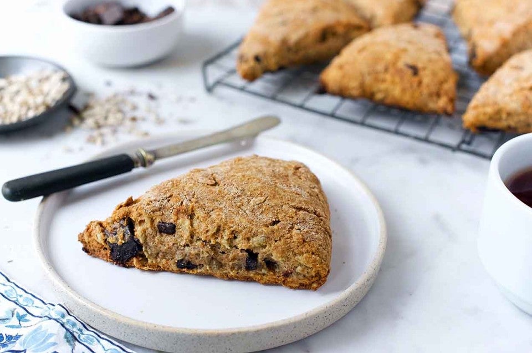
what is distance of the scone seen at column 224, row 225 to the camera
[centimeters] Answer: 38.6
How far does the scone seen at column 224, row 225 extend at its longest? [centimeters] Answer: 11.0
